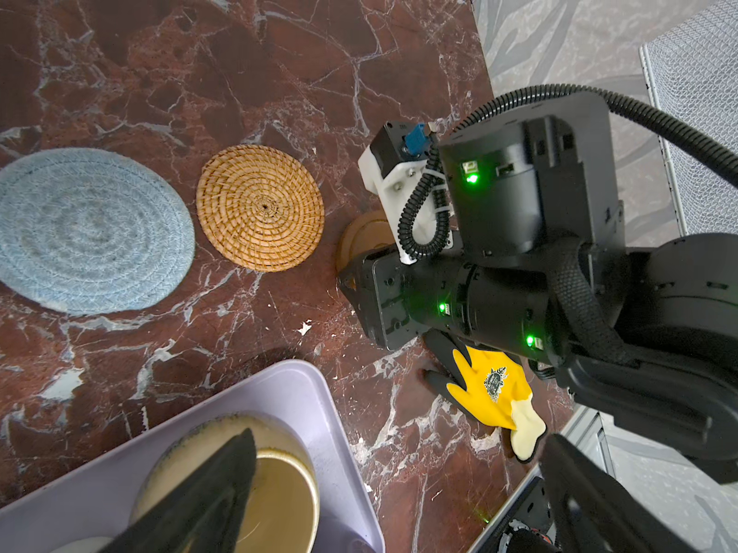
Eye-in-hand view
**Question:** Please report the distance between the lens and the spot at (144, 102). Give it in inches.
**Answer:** 10.0 inches

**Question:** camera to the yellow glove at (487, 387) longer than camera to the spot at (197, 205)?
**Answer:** yep

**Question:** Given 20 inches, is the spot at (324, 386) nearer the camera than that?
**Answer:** yep

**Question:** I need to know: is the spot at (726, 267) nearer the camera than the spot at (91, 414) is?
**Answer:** yep

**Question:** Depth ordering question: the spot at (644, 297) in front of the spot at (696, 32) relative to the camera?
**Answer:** yep

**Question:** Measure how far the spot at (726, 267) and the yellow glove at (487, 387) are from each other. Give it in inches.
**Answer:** 12.0 inches

